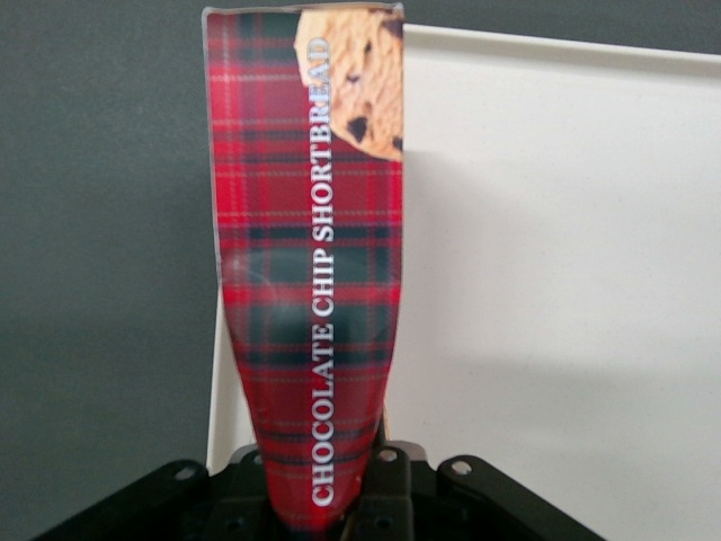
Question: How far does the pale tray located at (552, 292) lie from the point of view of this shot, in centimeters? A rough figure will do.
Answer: 21 centimeters

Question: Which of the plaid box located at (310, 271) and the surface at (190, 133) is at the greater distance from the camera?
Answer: The surface at (190, 133)

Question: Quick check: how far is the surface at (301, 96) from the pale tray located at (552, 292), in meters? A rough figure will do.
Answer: 0.17 meters

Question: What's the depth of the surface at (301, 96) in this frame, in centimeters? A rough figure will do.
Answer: 9 centimeters

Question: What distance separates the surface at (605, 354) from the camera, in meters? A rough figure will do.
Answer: 0.21 meters

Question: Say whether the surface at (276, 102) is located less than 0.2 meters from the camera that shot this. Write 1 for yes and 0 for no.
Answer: 1

